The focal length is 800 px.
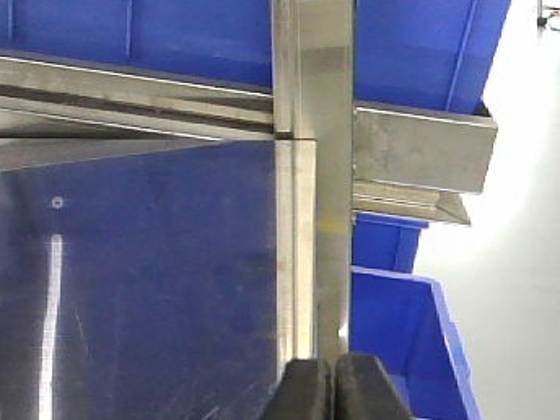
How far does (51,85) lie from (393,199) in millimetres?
317

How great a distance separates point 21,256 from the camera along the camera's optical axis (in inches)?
19.02

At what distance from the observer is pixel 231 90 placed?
67.6 cm

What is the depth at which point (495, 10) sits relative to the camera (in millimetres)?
694

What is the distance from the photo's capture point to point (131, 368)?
1.249 feet

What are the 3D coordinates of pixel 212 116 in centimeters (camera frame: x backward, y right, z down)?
(-68.8, -5.7, -7.9)

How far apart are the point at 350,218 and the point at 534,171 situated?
1.96 m

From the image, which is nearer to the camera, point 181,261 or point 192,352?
point 192,352

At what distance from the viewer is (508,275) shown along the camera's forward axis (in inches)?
76.46

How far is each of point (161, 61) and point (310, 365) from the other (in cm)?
63.8

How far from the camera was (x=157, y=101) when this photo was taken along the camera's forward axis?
68.9cm

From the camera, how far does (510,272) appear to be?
195.7 centimetres

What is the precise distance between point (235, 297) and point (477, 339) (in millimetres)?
1374

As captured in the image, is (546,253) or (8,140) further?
(546,253)

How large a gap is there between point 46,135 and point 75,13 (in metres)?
0.12

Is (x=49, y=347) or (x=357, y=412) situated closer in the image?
(x=357, y=412)

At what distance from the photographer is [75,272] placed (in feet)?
1.52

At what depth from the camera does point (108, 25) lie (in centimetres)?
71.5

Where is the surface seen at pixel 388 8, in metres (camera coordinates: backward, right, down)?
(-0.697, 0.093, -0.174)

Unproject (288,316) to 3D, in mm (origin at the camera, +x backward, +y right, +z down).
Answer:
(-416, 4, 55)

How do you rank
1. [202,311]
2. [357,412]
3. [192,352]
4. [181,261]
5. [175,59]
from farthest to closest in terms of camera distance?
[175,59], [181,261], [202,311], [192,352], [357,412]

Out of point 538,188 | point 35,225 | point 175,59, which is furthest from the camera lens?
point 538,188

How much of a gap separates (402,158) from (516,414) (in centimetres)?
94.8
